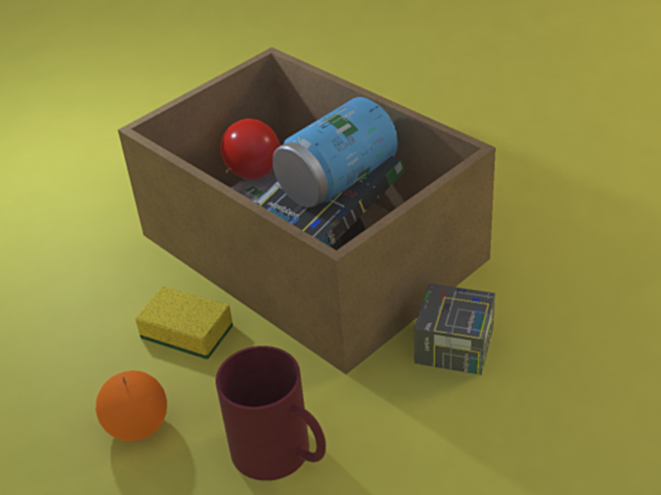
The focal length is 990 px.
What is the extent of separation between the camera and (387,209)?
4.366 feet

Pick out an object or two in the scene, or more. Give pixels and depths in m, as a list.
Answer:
- sponge (184, 322): 1.145 m
- jar (334, 152): 1.134 m
- mug (271, 427): 0.958 m
- box (454, 328): 1.078 m

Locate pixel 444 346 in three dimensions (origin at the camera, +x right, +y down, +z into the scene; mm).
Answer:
(124, 108, 1086)

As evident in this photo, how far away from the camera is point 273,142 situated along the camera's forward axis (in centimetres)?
126.9

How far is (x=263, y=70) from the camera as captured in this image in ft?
4.40

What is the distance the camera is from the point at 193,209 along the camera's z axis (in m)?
1.18

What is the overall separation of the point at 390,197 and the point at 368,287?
26.9cm

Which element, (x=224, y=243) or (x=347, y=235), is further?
(x=347, y=235)

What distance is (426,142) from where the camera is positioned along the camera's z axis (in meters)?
1.20

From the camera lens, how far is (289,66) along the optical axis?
52.14 inches

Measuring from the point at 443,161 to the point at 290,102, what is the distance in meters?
0.27

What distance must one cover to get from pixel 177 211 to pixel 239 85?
0.21 metres

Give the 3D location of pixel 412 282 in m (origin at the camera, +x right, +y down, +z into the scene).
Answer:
(0.094, 0.040, 1.132)

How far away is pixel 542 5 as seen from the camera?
174.8 centimetres

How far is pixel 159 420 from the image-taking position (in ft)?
3.41

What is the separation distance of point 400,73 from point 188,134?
0.45 m

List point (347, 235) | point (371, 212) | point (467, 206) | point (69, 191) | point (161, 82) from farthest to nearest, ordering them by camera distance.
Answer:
point (161, 82)
point (69, 191)
point (371, 212)
point (347, 235)
point (467, 206)

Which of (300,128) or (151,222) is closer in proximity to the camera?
(151,222)
